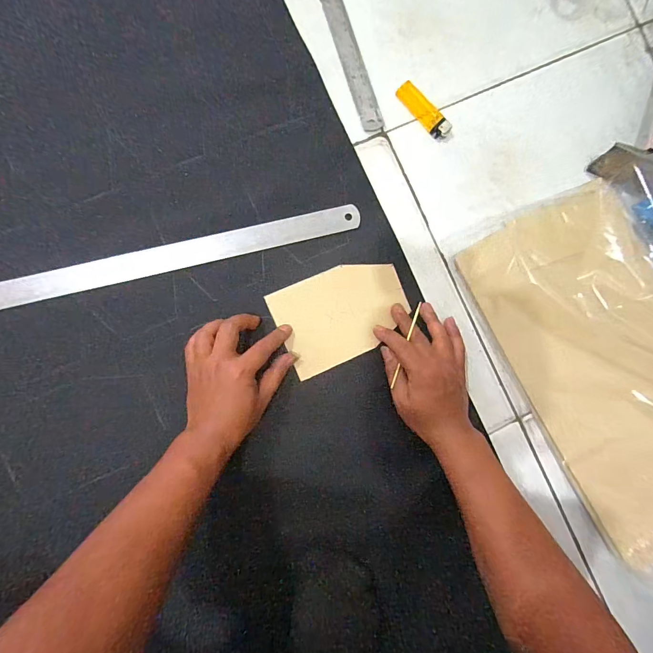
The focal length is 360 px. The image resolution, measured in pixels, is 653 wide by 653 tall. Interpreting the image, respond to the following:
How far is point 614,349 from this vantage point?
1.491ft

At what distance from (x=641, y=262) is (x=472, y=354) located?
0.752ft

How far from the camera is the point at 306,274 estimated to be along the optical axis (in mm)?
436

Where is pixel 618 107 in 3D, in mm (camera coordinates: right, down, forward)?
(395, -295, 482)

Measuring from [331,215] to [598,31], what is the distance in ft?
1.45

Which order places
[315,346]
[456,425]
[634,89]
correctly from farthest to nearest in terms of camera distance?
[634,89] > [315,346] > [456,425]

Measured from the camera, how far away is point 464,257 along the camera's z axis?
45.2 cm

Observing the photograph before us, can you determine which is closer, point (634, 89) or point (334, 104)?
point (334, 104)

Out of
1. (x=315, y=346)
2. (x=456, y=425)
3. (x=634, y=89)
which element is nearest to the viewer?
(x=456, y=425)

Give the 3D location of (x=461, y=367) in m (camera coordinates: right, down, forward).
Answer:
(0.159, 0.048, 0.421)

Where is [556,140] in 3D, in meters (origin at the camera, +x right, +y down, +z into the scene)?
(0.306, -0.249, 0.476)

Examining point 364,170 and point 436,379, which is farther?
point 364,170

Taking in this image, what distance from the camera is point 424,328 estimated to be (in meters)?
0.43

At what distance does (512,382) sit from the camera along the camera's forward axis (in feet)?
1.49

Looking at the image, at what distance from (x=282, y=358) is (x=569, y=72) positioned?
535mm

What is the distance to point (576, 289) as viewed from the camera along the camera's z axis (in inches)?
17.86

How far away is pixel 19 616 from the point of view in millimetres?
212

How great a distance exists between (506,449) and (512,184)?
339mm

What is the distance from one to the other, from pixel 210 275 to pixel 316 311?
13.0cm

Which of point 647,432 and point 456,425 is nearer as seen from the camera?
point 456,425

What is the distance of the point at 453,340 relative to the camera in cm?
42.7

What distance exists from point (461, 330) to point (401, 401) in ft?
0.40

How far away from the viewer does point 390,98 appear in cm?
44.3
